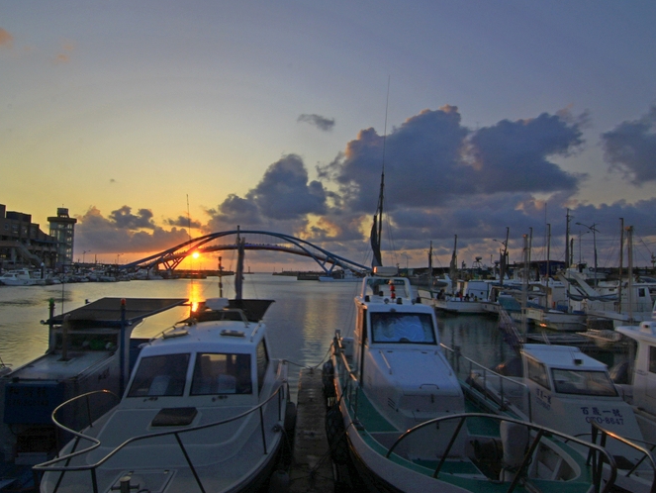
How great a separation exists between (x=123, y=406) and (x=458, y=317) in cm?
5072

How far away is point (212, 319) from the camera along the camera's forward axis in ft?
35.2

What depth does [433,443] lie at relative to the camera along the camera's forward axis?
7274 mm

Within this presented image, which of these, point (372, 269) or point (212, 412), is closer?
point (212, 412)

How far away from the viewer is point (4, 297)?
6607 cm

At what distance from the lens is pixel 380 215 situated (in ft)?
60.1

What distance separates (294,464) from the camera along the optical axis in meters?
8.67

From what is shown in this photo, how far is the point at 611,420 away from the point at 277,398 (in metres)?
6.22

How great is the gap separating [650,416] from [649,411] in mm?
297

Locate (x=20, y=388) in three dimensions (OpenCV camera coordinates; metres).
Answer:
(-5.62, 2.59, 7.67)

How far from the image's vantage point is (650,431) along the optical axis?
877cm

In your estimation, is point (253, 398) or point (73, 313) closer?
point (253, 398)

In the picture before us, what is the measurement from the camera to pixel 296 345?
97.9ft

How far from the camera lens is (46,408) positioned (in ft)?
25.3

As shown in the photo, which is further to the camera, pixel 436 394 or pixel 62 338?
pixel 62 338

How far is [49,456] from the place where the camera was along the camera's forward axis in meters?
7.65

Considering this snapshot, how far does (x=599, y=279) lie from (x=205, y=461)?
8337cm

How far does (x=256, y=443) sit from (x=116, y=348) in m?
5.85

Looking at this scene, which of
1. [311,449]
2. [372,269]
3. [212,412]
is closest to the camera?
[212,412]

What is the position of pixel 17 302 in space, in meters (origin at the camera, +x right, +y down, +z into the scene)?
(-43.00, 7.75, 58.34)

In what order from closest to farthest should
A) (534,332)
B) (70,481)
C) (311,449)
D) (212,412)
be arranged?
(70,481) < (212,412) < (311,449) < (534,332)

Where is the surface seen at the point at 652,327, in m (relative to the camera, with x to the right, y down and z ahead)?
(6.87, 1.73, 9.87)

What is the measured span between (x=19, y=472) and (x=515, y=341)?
27.7 meters
